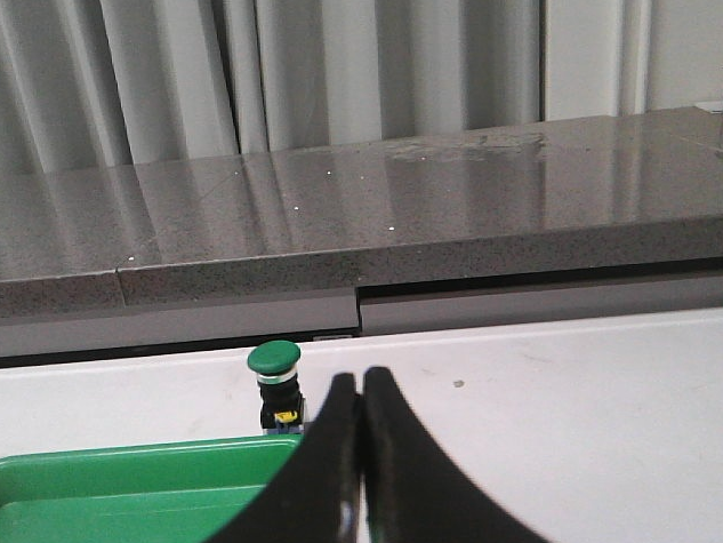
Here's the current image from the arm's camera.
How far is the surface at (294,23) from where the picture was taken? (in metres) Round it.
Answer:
1.06 m
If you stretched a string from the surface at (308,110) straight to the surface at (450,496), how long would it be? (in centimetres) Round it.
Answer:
113 cm
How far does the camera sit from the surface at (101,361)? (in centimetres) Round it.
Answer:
58 cm
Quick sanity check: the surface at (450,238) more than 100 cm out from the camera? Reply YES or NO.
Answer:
NO
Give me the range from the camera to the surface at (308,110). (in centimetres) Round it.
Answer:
113 cm
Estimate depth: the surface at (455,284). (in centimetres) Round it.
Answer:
57 cm
